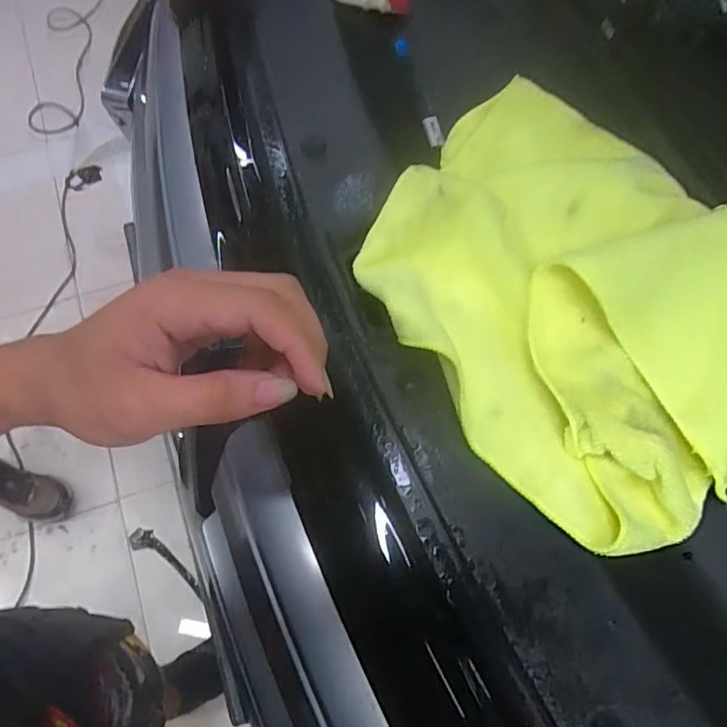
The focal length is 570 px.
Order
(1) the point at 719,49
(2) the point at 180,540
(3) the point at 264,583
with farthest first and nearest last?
1. (2) the point at 180,540
2. (1) the point at 719,49
3. (3) the point at 264,583

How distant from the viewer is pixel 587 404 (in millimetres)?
331

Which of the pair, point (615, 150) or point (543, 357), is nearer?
point (543, 357)

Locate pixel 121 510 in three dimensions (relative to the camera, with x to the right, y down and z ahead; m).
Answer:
(-0.568, 0.345, 1.299)

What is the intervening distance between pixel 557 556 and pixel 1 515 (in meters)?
1.370

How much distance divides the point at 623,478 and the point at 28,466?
4.709 feet

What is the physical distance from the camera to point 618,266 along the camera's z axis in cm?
34.3

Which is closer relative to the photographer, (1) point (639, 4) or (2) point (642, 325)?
(2) point (642, 325)

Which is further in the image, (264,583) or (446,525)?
(264,583)

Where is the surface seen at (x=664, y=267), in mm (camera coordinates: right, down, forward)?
(175, -56, 341)

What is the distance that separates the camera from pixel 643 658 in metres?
0.288

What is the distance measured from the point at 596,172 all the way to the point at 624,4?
370 mm

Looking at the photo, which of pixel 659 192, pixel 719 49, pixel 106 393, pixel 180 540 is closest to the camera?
pixel 106 393

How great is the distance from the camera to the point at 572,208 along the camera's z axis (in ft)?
1.224

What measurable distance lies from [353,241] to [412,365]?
0.102 m

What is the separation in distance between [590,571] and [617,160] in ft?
0.855

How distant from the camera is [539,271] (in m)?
0.353

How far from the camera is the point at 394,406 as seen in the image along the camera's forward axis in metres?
0.348

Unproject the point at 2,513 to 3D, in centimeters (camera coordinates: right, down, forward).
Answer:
(-83.7, 34.9, 126.9)

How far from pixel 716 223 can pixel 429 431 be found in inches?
8.18

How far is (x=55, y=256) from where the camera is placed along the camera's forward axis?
1.730 m

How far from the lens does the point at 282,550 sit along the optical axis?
406 millimetres

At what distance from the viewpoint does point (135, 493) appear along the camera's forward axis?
1.311 metres
